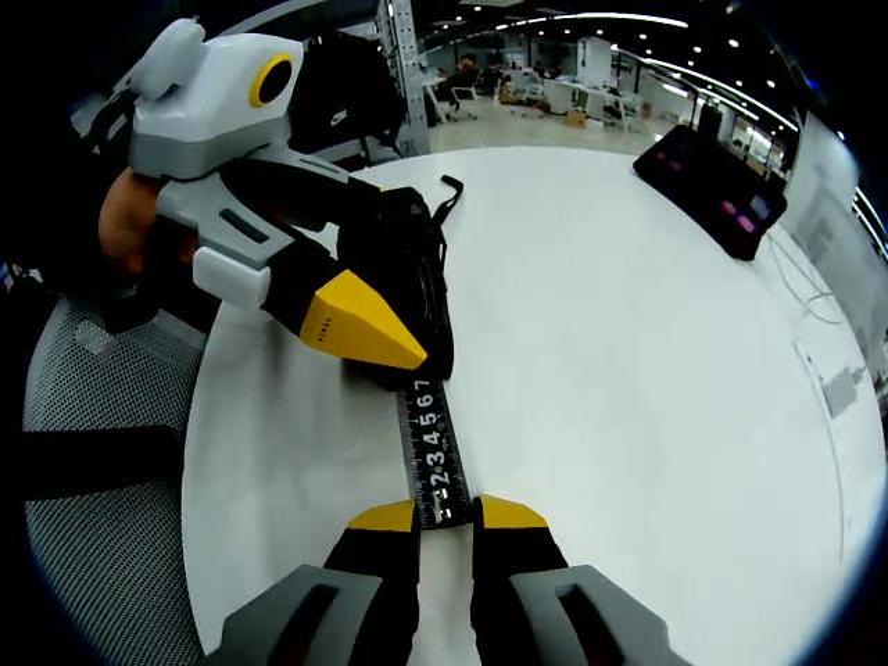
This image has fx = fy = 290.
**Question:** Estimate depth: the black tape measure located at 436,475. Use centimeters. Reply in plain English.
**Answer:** The estimated depth of the black tape measure located at 436,475 from the camera is 11.3 centimeters.

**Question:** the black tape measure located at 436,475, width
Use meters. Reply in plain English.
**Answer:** The true width of the black tape measure located at 436,475 is 0.024 meters.

